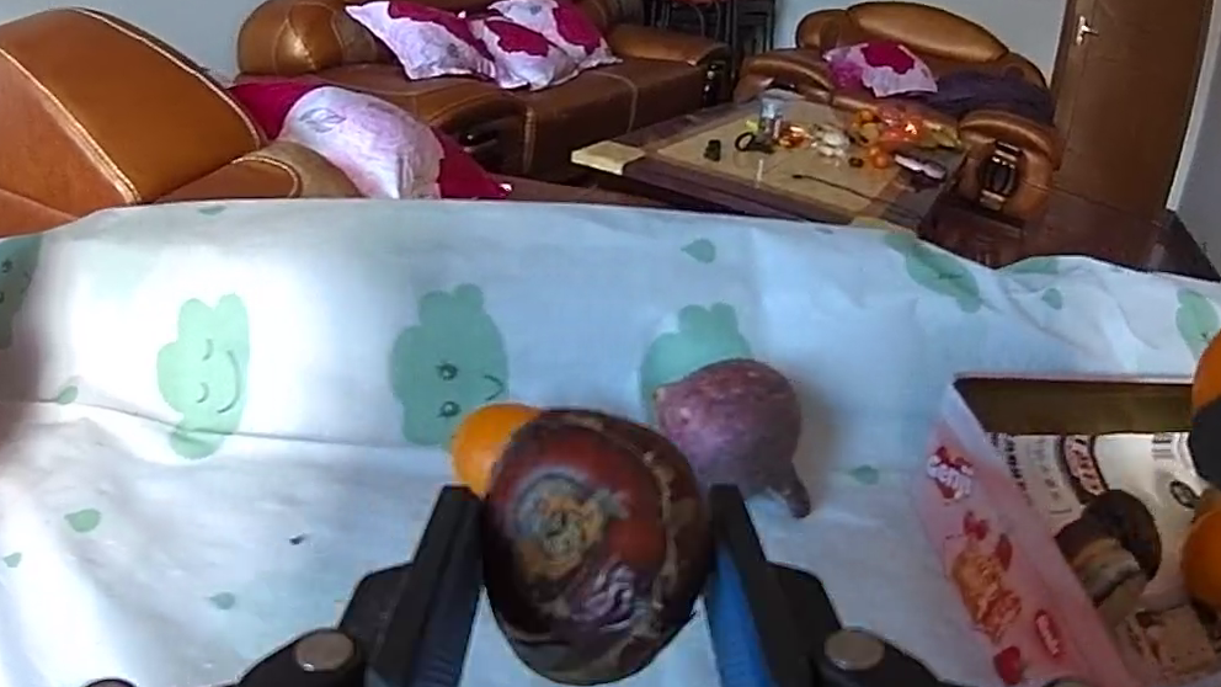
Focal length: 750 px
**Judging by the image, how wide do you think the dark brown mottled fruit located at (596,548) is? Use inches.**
1.3 in, roughly.

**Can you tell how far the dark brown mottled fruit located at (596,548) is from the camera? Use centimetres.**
Depth: 9.7 cm.

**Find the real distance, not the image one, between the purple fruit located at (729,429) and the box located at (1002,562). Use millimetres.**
Roughly 98 mm.

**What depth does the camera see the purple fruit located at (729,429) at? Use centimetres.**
About 23.2 cm from the camera.

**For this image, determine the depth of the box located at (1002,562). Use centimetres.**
I'd estimate 19.5 cm.

